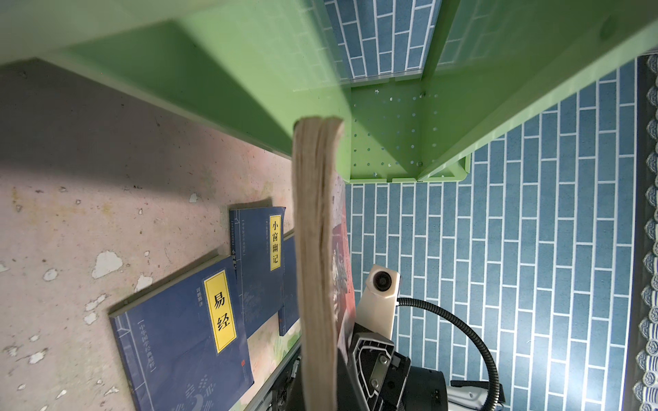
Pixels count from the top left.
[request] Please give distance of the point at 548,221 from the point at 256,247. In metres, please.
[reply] 0.794 metres
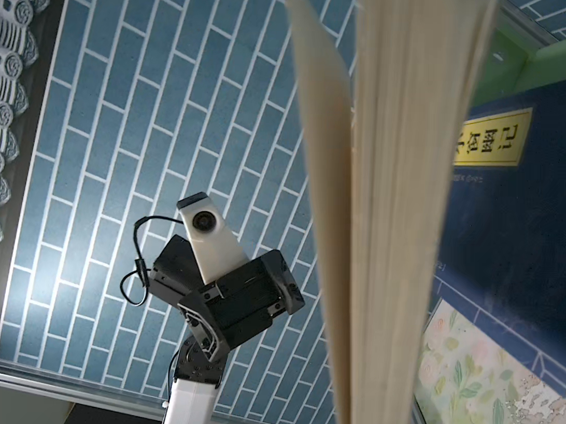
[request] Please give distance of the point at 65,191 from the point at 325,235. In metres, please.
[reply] 0.800 metres
